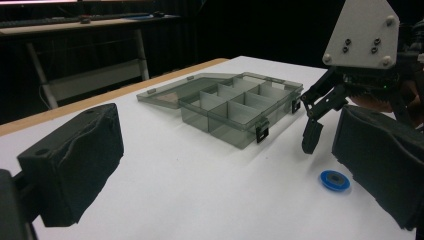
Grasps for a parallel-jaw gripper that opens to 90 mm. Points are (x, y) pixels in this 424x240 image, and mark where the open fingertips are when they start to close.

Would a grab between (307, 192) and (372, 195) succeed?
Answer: No

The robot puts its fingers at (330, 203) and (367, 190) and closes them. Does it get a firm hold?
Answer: No

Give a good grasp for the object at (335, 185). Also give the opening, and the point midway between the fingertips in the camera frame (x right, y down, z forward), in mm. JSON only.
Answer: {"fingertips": [[310, 173], [360, 192]], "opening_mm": 51, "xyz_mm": [136, 70, 241]}

